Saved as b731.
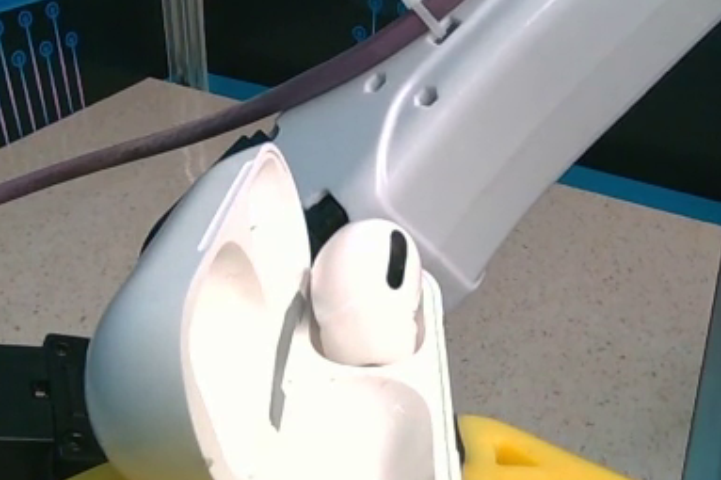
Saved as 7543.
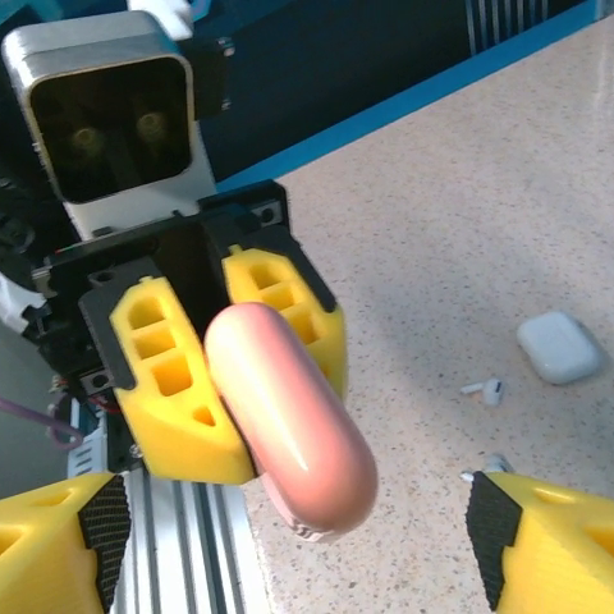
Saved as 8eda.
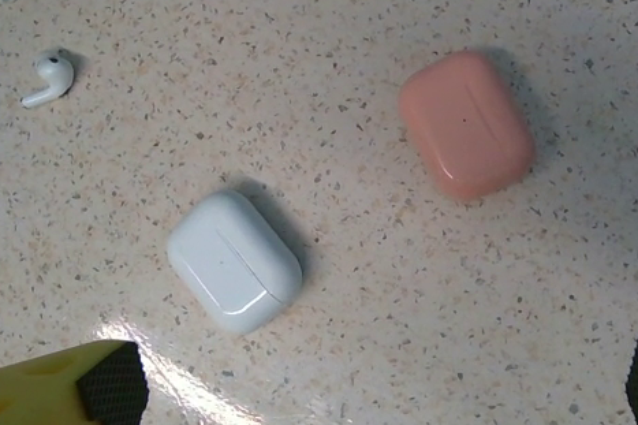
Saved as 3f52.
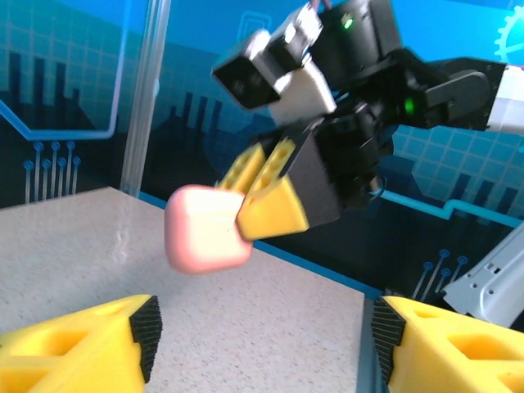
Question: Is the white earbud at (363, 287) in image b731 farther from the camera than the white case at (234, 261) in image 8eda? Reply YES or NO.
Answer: NO

